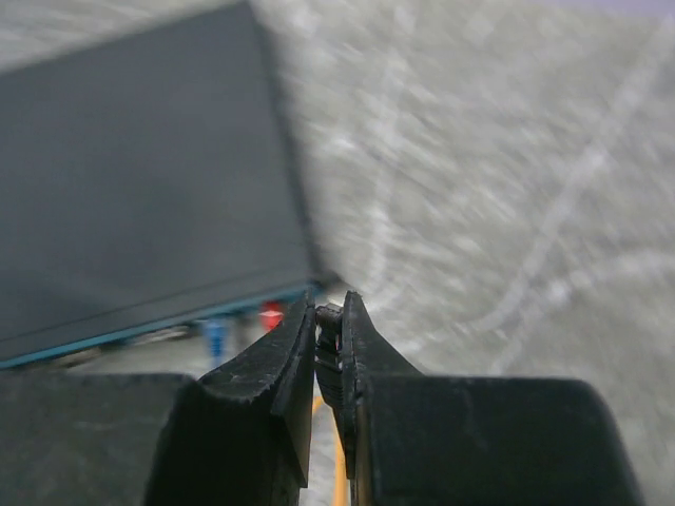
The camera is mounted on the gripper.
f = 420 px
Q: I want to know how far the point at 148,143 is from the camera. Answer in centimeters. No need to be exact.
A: 35 cm
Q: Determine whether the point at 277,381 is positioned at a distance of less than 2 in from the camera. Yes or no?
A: no
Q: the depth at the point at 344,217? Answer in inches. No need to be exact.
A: 14 in
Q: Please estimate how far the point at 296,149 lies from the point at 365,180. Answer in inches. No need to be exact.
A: 3 in
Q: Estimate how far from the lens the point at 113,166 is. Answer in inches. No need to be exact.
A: 14 in
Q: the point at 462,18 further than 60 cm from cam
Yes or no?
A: no
